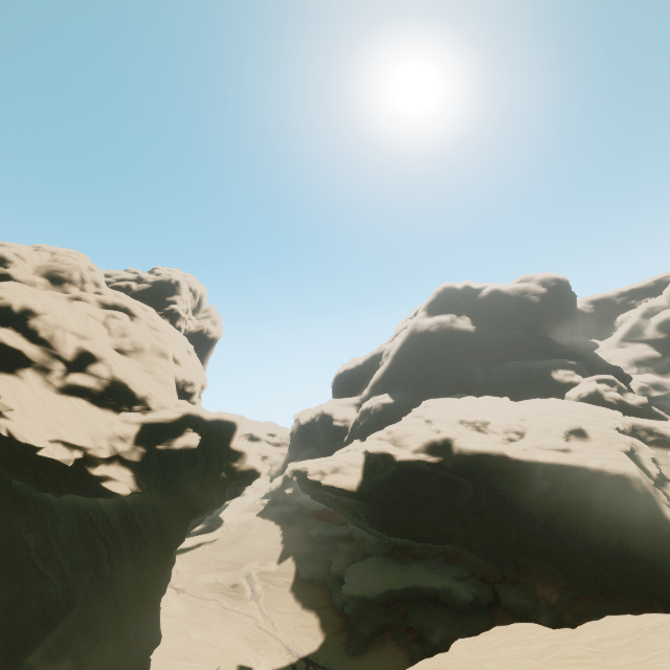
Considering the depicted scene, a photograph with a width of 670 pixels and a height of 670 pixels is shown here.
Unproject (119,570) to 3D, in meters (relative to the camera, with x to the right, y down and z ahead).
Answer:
(-13.18, 14.40, 20.53)

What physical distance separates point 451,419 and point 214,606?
35.4 meters

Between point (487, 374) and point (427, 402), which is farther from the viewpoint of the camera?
point (487, 374)

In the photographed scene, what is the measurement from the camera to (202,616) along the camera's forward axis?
1486 inches

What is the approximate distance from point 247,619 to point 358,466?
22.0m

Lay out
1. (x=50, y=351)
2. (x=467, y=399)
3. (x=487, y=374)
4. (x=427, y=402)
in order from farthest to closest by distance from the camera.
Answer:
(x=487, y=374), (x=467, y=399), (x=427, y=402), (x=50, y=351)

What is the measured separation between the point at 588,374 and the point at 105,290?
7286 cm

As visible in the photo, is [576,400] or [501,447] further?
[576,400]

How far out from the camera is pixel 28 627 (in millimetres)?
15773

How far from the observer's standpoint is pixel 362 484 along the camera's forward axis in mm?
33219

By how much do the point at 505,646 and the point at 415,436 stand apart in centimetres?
2139

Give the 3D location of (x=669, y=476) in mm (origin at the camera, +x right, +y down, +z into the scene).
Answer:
(30406, 12895, 30453)

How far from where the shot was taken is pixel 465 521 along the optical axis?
30328 mm

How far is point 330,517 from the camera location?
54719 millimetres

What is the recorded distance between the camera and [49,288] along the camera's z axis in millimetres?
35375

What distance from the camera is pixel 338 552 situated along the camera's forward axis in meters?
46.0

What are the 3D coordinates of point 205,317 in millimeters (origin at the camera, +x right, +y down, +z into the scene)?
(-27426, -3664, 71062)

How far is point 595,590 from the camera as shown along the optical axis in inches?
929

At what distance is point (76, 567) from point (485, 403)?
46025 mm

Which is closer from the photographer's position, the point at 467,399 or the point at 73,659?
the point at 73,659

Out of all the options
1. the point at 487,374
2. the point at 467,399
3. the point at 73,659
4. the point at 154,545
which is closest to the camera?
the point at 73,659

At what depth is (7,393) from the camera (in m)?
21.0

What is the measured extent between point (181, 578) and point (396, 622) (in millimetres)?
28607
